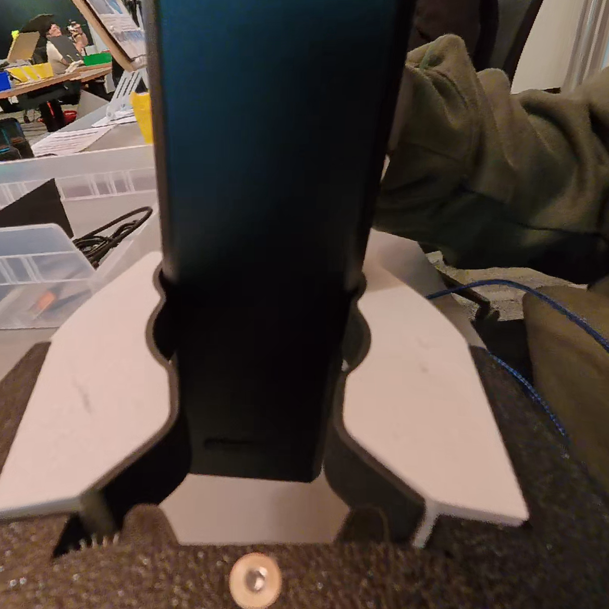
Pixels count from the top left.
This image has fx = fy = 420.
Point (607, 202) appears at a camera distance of 317 mm.
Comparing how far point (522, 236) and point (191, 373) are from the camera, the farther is point (522, 236).
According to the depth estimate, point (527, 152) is 295 mm from the camera.
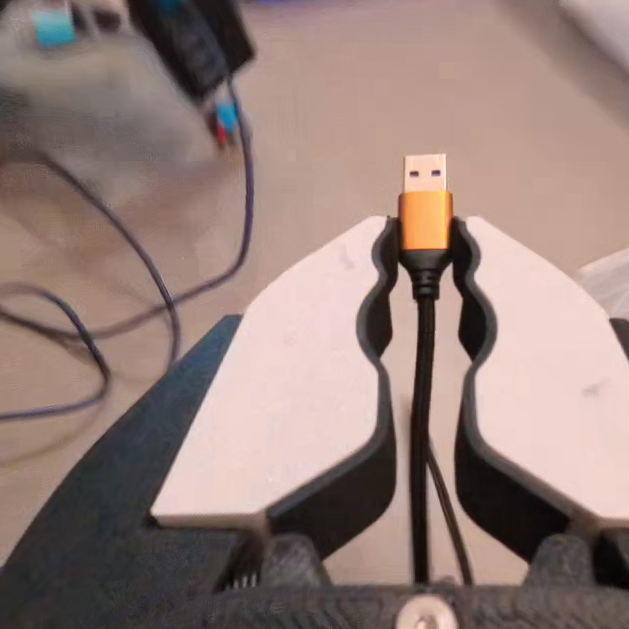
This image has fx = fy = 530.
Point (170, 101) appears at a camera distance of 423 mm.
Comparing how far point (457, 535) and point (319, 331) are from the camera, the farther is point (457, 535).
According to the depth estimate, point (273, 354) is 91 mm from the camera.
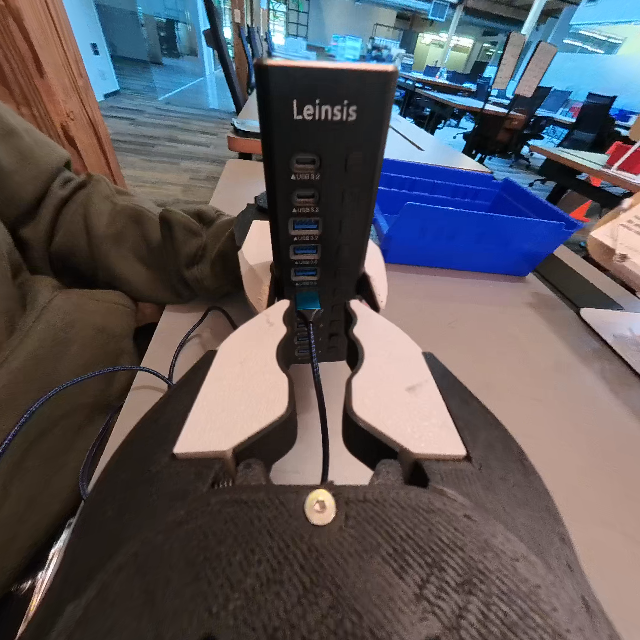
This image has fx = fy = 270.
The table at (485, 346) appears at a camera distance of 333 mm.
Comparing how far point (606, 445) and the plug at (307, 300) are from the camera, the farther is point (606, 445).
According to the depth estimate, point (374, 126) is 99 mm from the camera.
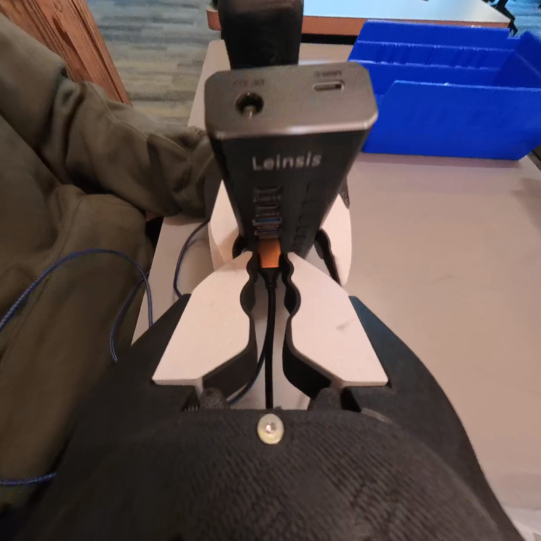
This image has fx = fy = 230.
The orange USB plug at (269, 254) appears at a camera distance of 142 mm.
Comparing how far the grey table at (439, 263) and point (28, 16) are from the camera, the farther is point (28, 16).
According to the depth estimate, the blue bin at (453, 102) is 298 mm from the camera.
